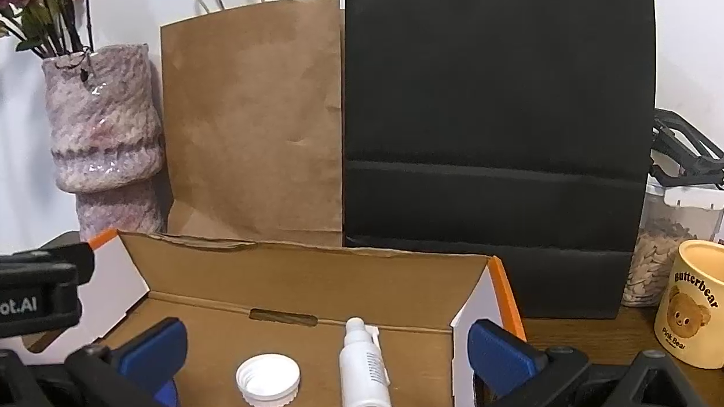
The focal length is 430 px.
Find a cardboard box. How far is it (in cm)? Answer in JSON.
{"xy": [245, 299], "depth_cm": 35.9}
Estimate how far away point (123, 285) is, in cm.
35.2
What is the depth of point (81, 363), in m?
0.077
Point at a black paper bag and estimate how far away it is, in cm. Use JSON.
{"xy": [500, 62], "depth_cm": 28.7}
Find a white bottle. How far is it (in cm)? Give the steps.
Location: (364, 388)
Endpoints: (340, 378), (385, 371)
Size in pixels = sqrt((385 - 340)**2 + (378 - 371)**2) = 46 px
Physical size ~ 2.8 cm
Depth = focal length * physical size / size in pixels = 430 * 2.8 / 46 = 26.2 cm
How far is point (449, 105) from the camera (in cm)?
30.7
